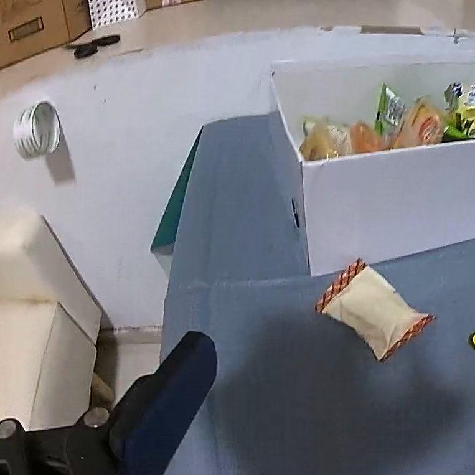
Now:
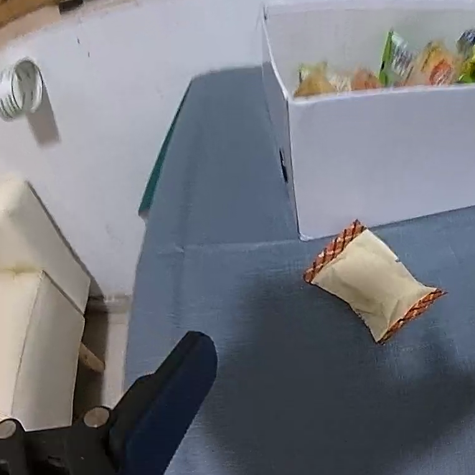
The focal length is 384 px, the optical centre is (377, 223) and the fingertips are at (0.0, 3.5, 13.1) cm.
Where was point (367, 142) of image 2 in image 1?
[367, 194]
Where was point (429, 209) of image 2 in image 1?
[421, 247]
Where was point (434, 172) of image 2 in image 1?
[425, 215]
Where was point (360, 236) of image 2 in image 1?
[362, 272]
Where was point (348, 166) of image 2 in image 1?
[352, 214]
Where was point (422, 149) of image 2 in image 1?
[413, 197]
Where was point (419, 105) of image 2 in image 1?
[410, 163]
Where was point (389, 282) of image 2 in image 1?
[388, 310]
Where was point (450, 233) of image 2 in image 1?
[440, 267]
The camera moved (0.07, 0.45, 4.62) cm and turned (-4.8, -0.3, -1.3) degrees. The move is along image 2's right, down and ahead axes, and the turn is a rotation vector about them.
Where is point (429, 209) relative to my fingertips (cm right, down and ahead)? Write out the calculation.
Same point in image 1: (421, 247)
Lens distortion: small
Corrected for the turn = (421, 247) rotated by (4.8, 0.3, 1.3) degrees = (423, 216)
Shift in y = 216 - 209 = 7 px, too small to triangulate
Estimated depth ≈ 29.7 cm
Right of the camera = (x - centre x) * depth / focal length = (429 - 377) * 29.7 / 384 = 4.0 cm
Down from the camera = (y - centre y) * depth / focal length = (209 - 223) * 29.7 / 384 = -1.1 cm
From the fingertips = (right, down, depth) - fingertips = (4.0, -1.1, 29.7) - (0.0, 3.5, 13.1) = (4.0, -4.6, 16.6) cm
Would the fingertips close on that exact spot? no
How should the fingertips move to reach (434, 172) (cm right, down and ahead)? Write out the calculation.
Same point in image 1: (425, 215)
Lens distortion: too large to triangulate
Estimated depth ≈ 26.6 cm
Right of the camera = (x - centre x) * depth / focal length = (434 - 377) * 26.6 / 384 = 3.9 cm
Down from the camera = (y - centre y) * depth / focal length = (172 - 223) * 26.6 / 384 = -3.5 cm
From the fingertips = (right, down, depth) - fingertips = (3.9, -3.5, 26.6) - (0.0, 3.5, 13.1) = (3.9, -7.0, 13.5) cm
Would the fingertips close on that exact spot? no
